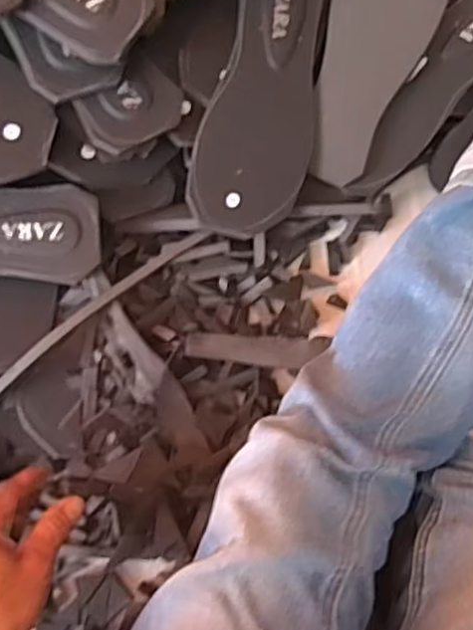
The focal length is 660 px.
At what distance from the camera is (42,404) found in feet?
1.90

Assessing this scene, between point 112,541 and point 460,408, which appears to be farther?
point 112,541

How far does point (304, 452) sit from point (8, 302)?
0.31m

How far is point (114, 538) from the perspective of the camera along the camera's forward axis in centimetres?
55.9

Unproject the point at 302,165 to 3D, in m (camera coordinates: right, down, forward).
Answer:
(0.061, -0.134, 0.585)

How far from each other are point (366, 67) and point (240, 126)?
13.3cm

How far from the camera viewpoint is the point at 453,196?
49.0 centimetres

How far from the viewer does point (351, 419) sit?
42.1cm

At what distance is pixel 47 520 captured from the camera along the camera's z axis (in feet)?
1.51

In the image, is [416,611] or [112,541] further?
[112,541]

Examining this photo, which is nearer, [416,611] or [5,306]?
[416,611]

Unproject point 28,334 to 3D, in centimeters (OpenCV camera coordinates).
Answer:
(-16.9, 1.7, 57.7)

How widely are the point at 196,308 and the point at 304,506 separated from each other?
10.15 inches

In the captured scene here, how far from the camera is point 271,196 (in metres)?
0.58

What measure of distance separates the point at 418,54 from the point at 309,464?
39.9 cm

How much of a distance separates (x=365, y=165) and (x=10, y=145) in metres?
0.30

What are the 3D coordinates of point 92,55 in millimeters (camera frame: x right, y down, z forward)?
(-110, -203, 535)

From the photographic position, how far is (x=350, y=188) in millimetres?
600

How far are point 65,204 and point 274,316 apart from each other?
0.658 feet

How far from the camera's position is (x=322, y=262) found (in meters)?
0.63

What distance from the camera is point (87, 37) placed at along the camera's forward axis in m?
0.53
